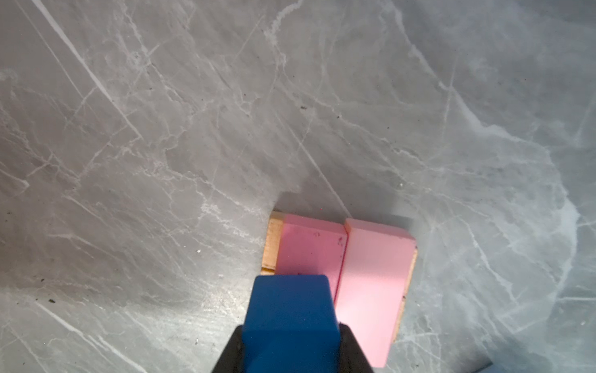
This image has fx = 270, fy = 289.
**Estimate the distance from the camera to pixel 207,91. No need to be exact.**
Pixel 207,91 lies at roughly 137 millimeters from the camera.

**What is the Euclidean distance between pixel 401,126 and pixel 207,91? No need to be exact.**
Measured point to point, pixel 401,126 and pixel 207,91 are 101 millimeters apart.

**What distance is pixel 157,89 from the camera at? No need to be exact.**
Measured from the camera, pixel 157,89 is 137 millimeters away.

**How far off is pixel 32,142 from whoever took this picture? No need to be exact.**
The z-distance from the camera to pixel 32,142 is 142 millimeters.

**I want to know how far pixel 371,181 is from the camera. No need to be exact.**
The distance between the lens and pixel 371,181 is 144 millimeters.

